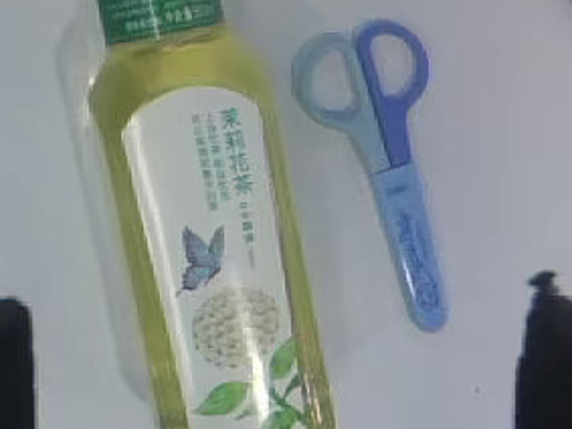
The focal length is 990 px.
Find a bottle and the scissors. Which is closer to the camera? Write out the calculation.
Bottle: pixel (180, 98), depth ≈ 31.2 cm
Scissors: pixel (372, 120), depth ≈ 38.1 cm
Compare the depths: 31.2 < 38.1
Answer: bottle
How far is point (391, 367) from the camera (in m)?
0.396
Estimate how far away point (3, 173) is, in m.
0.363
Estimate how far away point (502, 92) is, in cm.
39.7
